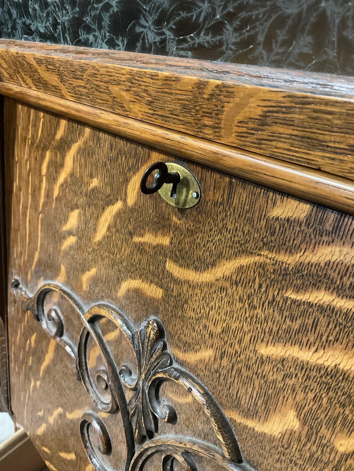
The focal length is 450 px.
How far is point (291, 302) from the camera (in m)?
0.29
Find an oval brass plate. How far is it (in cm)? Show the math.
Location: (183, 188)
Endpoints: (174, 163), (187, 207)
Apparent span = sqrt((187 - 174)**2 + (207 - 163)**2) = 46 px
Real span ~ 3.3 cm
Depth = focal length * real span / apparent span = 450 * 3.3 / 46 = 32.3 cm
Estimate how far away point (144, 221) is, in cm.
36.6
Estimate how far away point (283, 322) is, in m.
0.29
